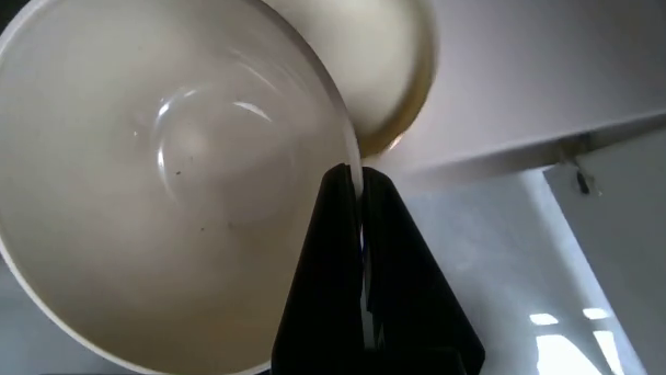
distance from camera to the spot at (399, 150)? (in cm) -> Roughly 25.3 cm.
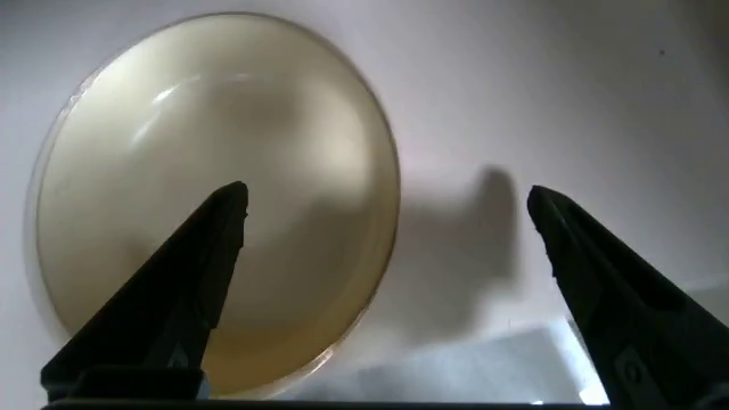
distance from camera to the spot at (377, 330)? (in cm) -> Roughly 15.9 cm.
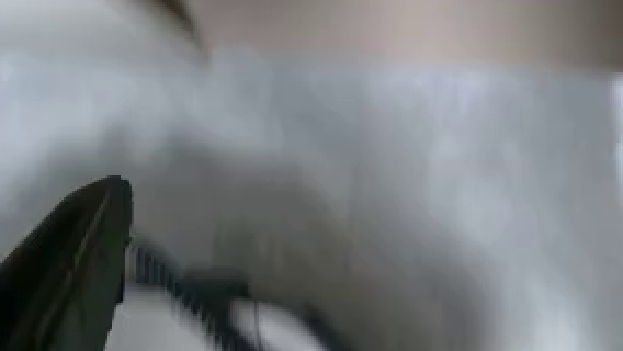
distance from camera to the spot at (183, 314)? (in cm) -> Roughly 54.3 cm.
